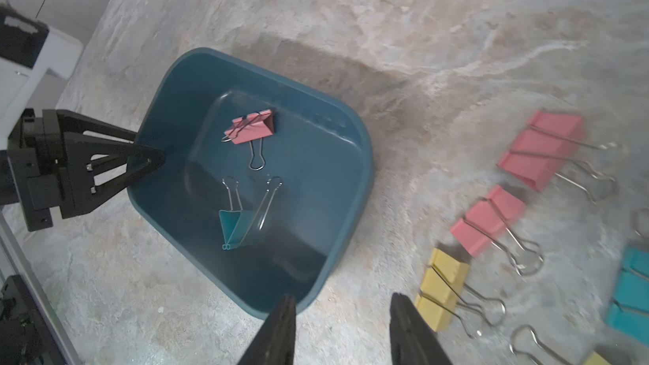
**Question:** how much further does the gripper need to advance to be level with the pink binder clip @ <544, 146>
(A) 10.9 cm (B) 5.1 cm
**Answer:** A

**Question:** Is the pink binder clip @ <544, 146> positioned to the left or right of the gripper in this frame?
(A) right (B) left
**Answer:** A

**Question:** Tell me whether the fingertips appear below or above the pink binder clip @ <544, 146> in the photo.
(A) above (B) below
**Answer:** B

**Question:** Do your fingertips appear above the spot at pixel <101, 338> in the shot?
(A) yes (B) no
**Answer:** A

